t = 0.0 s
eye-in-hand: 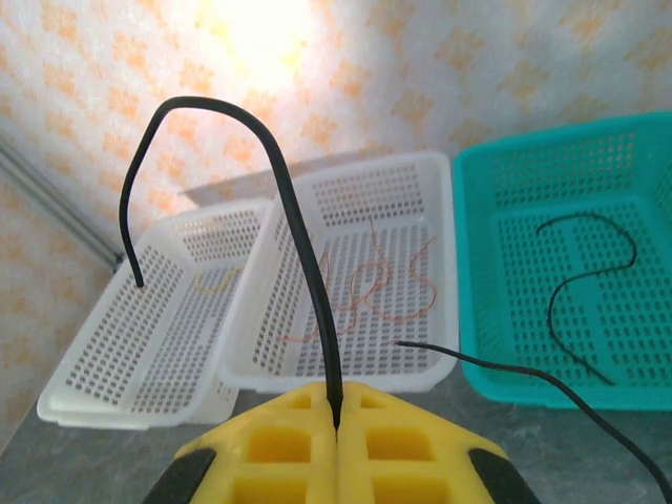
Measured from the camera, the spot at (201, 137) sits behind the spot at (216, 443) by 59.5 cm.
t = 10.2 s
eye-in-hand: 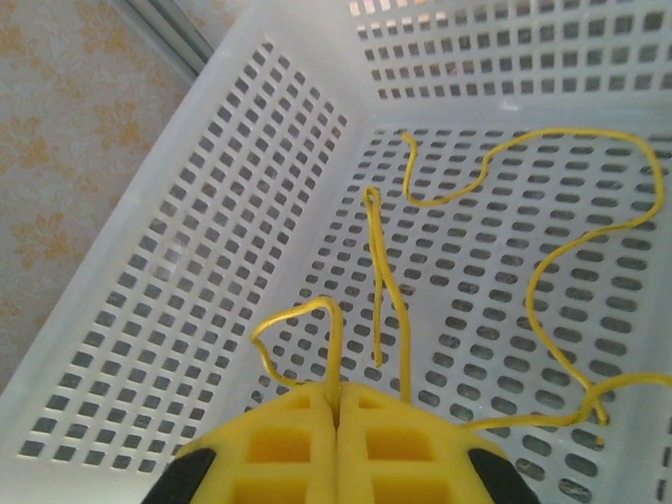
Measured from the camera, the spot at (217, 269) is 23.4 cm away.
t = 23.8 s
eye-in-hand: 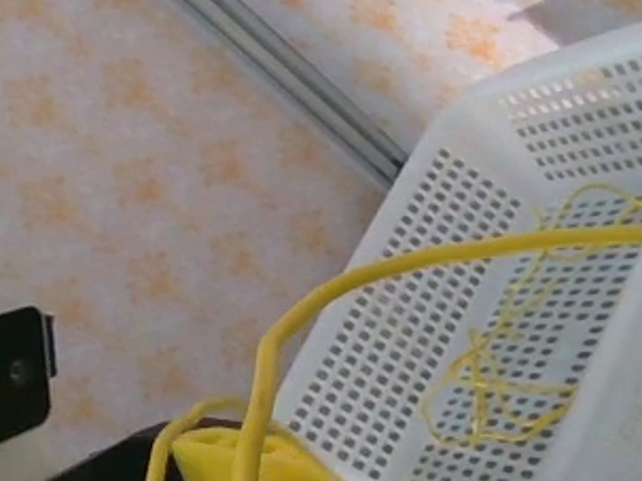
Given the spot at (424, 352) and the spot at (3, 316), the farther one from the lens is the spot at (424, 352).
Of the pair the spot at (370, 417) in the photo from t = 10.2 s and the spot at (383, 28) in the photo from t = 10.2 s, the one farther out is the spot at (383, 28) in the photo from t = 10.2 s.
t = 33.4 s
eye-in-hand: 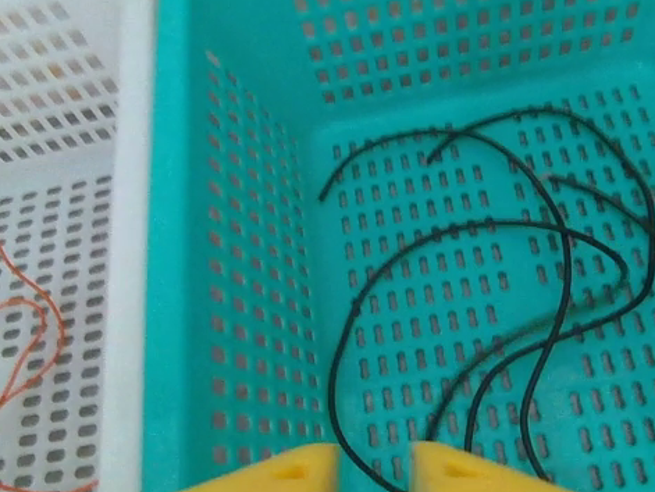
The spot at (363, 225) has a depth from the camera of 28.5 cm.
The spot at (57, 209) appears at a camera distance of 32.8 cm.
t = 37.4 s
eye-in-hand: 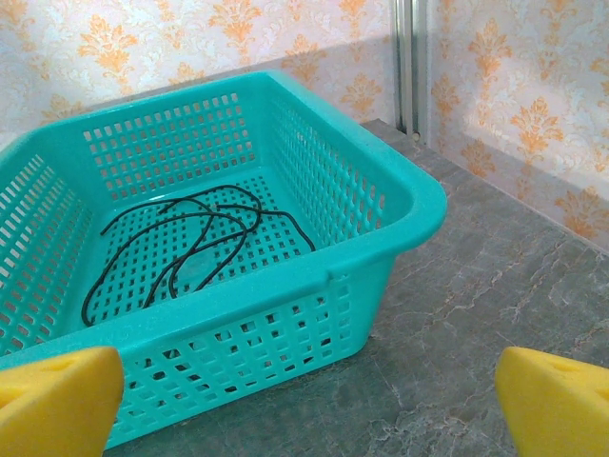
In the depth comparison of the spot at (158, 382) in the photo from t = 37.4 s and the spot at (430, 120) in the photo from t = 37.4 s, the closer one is the spot at (158, 382) in the photo from t = 37.4 s.
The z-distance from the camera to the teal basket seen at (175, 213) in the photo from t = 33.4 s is 18.5 cm.
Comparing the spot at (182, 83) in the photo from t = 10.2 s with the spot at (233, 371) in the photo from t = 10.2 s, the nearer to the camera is the spot at (233, 371) in the photo from t = 10.2 s.
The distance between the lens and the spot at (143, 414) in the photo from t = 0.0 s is 44.0 cm.
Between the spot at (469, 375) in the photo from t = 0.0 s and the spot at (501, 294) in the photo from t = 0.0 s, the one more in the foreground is the spot at (469, 375) in the photo from t = 0.0 s.
